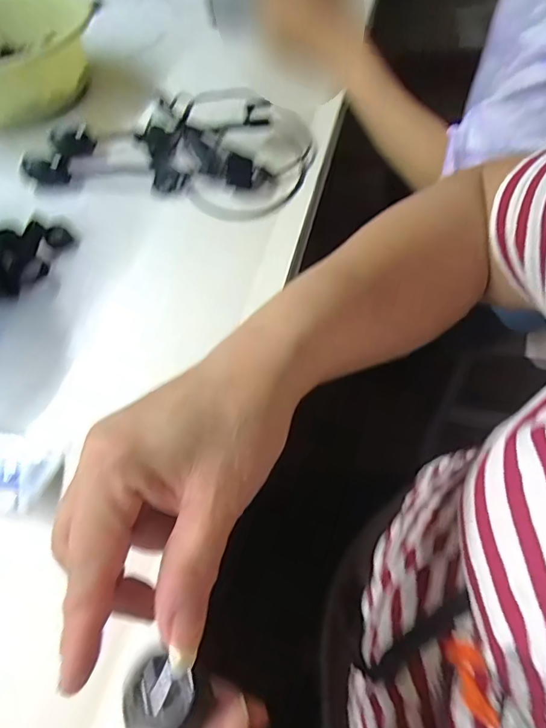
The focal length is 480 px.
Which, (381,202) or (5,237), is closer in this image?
(5,237)

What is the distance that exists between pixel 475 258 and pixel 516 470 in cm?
13.1

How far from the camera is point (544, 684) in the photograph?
18.2 cm

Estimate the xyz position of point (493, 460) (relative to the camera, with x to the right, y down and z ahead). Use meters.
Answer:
(0.106, 0.046, 0.230)

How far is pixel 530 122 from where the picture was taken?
413 millimetres

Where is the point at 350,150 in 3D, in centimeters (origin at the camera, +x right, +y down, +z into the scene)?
(13.7, -37.6, 84.8)

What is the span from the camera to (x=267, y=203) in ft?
1.436

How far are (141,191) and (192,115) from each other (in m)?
0.096

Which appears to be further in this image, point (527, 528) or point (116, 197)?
point (116, 197)

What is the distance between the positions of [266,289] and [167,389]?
0.236m

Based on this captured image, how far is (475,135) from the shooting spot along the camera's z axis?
1.483ft

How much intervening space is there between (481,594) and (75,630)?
171mm

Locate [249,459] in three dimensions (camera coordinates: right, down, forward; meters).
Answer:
(-0.008, 0.035, 0.174)

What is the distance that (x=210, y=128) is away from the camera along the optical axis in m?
0.470

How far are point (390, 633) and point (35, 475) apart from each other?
23.2 centimetres

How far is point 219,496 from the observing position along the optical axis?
0.554 ft

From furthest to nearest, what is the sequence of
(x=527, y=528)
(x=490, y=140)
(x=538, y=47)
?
(x=490, y=140) → (x=538, y=47) → (x=527, y=528)

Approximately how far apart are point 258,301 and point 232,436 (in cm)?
24.8

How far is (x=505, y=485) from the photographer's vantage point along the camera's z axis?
21.8 cm

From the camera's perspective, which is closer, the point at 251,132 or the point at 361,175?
the point at 251,132

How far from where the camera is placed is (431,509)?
1.063 ft

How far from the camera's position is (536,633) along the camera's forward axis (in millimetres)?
189

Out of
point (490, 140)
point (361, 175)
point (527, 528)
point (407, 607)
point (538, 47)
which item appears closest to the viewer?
point (527, 528)
